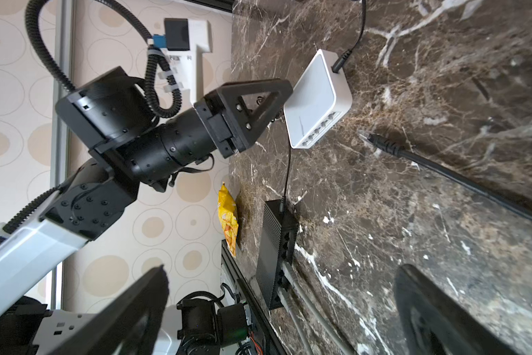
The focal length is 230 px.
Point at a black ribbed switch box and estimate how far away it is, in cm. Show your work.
Pixel: (276, 238)
Edges: (268, 309), (281, 214)
Size in pixels = √((281 − 268)² + (309 − 214)²) = 96 px
Actual size ≈ 14.3 cm
Depth = focal length × actual size ÷ size in pixels = 230 × 14.3 ÷ 96 = 34.3 cm
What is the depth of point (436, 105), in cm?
16.4
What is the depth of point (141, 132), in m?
0.25
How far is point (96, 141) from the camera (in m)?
0.23
